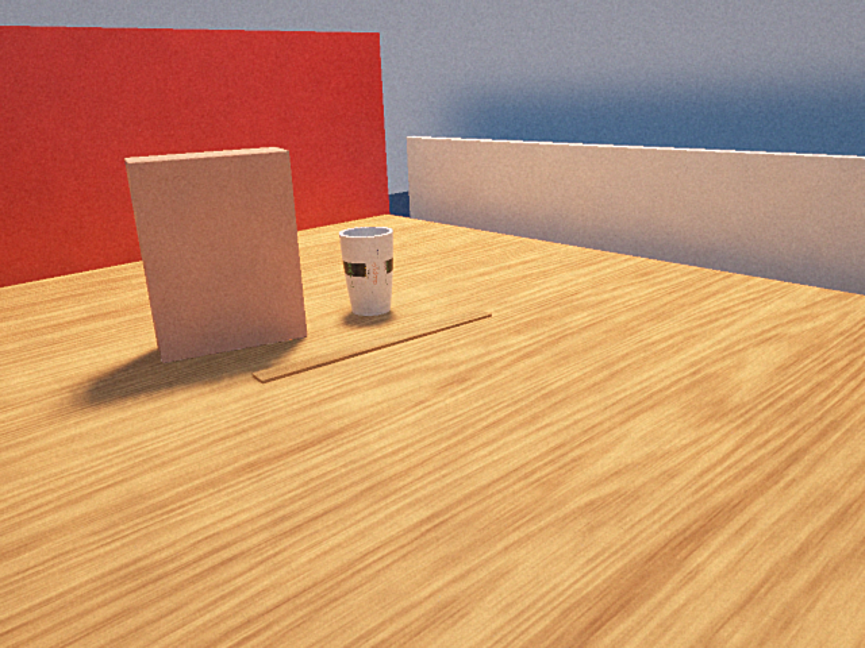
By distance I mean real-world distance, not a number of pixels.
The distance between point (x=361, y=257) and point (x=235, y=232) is 16 cm.
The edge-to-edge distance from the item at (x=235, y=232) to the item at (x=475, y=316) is 6 cm.
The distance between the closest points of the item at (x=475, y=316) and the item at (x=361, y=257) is 7 cm.
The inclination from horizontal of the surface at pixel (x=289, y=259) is 90°.
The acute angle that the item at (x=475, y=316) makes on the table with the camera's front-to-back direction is 53°.
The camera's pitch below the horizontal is 19°.
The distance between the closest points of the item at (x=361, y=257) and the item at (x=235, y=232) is 7 cm.
